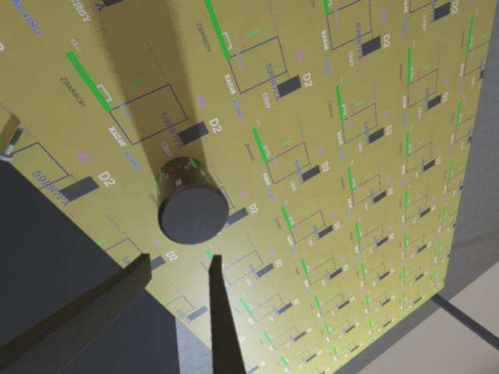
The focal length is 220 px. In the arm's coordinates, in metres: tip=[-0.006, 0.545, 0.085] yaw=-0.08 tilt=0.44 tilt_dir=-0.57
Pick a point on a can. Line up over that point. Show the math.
Can: pixel (189, 202)
Where the gripper would land: (173, 207)
Error right in the picture ~ 0.016 m
Error up in the picture ~ 0.003 m
Picture right, in the arm's axes = (cos(yaw), sin(yaw)) = (cos(-0.08), sin(-0.08)) = (0.997, -0.080)
Picture up, in the arm's axes = (-sin(yaw), cos(yaw)) = (0.080, 0.997)
Move = error right * picture right + error up * picture up = 0.016 * (0.997, -0.080) + 0.003 * (0.080, 0.997) = (0.016, 0.002) m
New position = tip + move = (-0.006, 0.545) + (0.016, 0.002) = (0.010, 0.547) m
Distance to move = sqrt(0.016**2 + 0.002**2) = 0.016 m
Already lined up (within 0.02 m)? 0.016 < 0.02, so yes
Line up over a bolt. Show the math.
Bolt: pixel (11, 146)
Where the gripper would land: (173, 207)
Error right in the picture ~ -0.148 m
Error up in the picture ~ 0.049 m
Picture right, in the arm's axes = (cos(yaw), sin(yaw)) = (cos(-0.08), sin(-0.08)) = (0.997, -0.080)
Picture up, in the arm's axes = (-sin(yaw), cos(yaw)) = (0.080, 0.997)
Move = error right * picture right + error up * picture up = -0.148 * (0.997, -0.080) + 0.049 * (0.080, 0.997) = (-0.144, 0.061) m
New position = tip + move = (-0.006, 0.545) + (-0.144, 0.061) = (-0.150, 0.606) m
Distance to move = sqrt((-0.144)**2 + 0.061**2) = 0.156 m
Already lined up (within 0.02 m)? 0.156 >= 0.02, so no
